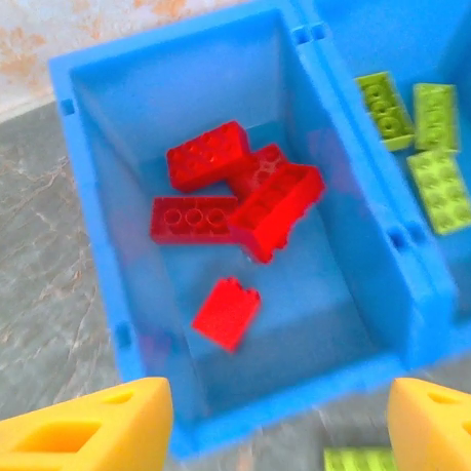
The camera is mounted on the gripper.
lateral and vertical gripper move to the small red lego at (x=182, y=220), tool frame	left 72 millimetres, down 40 millimetres
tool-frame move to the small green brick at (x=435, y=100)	right 129 millimetres, up 37 millimetres, forward 288 millimetres
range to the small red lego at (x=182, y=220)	298 millimetres
